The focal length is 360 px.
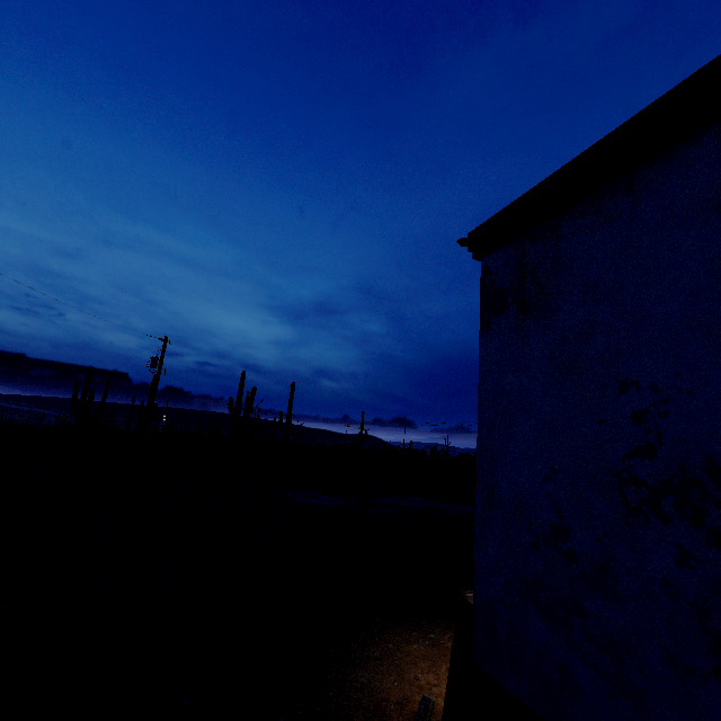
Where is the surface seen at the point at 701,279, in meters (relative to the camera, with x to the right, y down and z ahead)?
(1.63, -0.38, 1.72)

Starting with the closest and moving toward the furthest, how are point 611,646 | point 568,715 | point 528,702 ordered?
point 611,646 → point 568,715 → point 528,702

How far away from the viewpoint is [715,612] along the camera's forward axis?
1.49m

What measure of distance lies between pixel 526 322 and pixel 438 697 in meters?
3.66

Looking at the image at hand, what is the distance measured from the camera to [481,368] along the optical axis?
3.02m

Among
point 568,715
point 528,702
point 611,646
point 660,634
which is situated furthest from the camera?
point 528,702

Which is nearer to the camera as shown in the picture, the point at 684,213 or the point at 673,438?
the point at 673,438

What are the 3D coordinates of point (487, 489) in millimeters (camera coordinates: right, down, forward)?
(964, 981, 2742)

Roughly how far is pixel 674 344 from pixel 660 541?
37.3 inches

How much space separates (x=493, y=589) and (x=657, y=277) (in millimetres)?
2233

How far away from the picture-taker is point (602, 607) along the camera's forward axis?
1.88 m

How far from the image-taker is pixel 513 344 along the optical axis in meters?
2.74

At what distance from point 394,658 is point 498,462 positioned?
2974 millimetres

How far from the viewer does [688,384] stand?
1.70 metres

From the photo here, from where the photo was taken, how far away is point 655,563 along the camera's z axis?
5.60ft

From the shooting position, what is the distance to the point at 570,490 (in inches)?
84.4

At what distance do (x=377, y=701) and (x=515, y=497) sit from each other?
2.54 metres

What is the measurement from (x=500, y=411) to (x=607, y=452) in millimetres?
824

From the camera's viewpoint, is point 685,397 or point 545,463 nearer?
point 685,397

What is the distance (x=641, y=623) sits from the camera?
1716 mm

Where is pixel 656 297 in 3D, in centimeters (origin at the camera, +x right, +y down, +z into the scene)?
(155, -33, 189)

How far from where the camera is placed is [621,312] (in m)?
2.04
